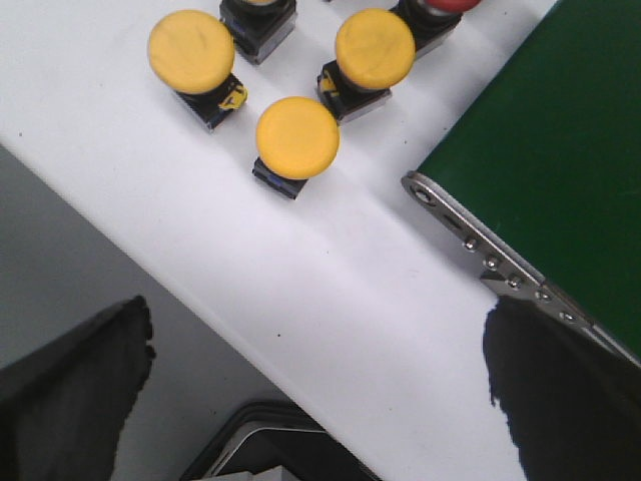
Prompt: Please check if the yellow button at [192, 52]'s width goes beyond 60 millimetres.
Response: no

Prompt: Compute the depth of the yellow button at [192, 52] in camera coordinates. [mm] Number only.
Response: 219

